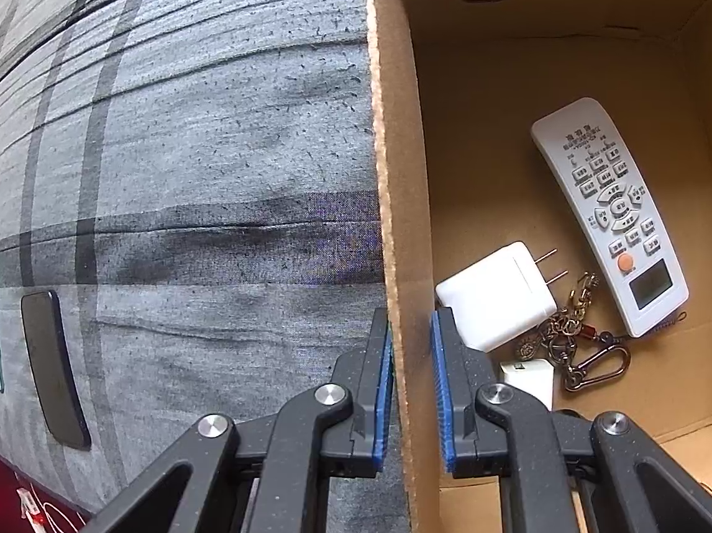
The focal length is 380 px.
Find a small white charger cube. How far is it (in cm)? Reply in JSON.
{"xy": [497, 298], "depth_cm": 17.6}
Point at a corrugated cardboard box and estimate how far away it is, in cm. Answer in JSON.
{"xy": [511, 7], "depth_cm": 19.1}
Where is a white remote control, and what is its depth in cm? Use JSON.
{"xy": [590, 161], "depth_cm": 18.3}
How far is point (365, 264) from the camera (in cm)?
20.9
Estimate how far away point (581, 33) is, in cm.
21.2
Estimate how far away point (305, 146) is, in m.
0.22
